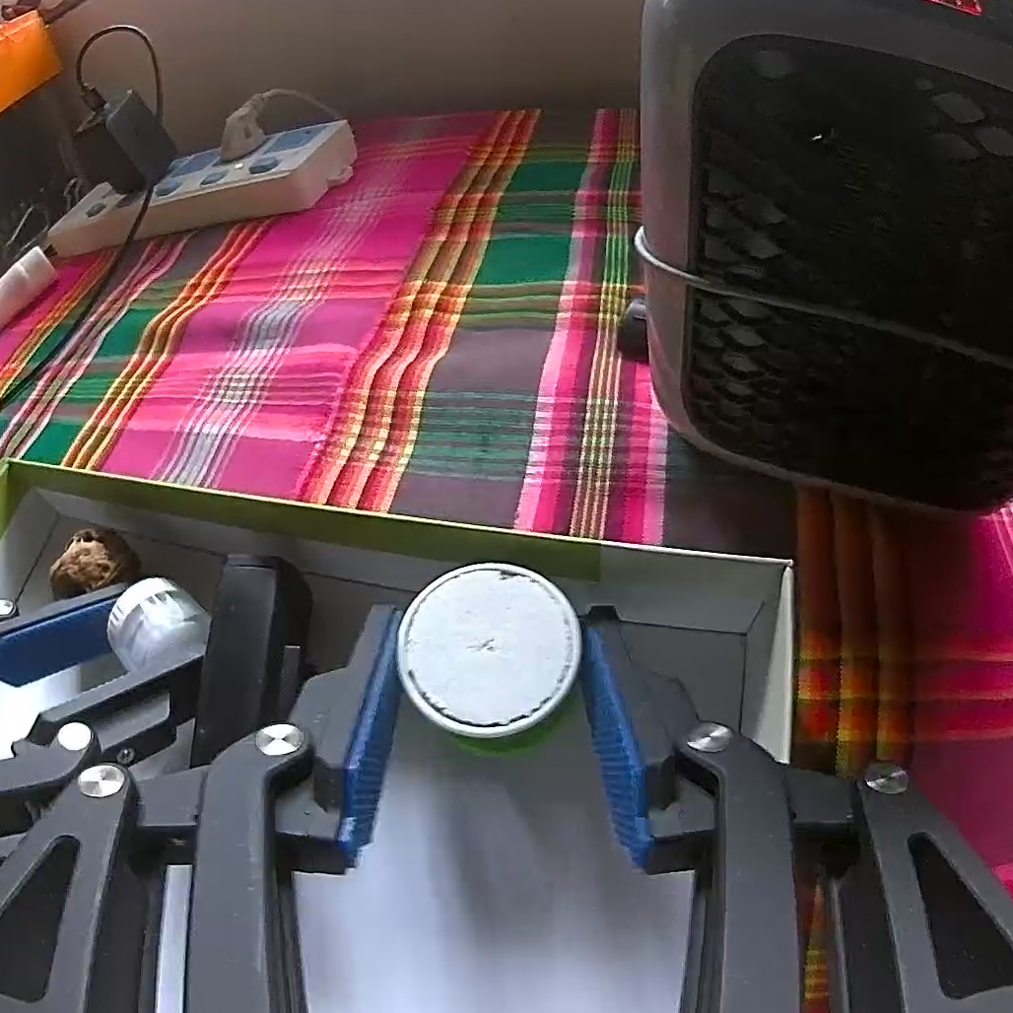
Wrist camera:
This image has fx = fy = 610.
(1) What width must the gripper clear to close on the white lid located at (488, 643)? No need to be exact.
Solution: Approximately 3cm
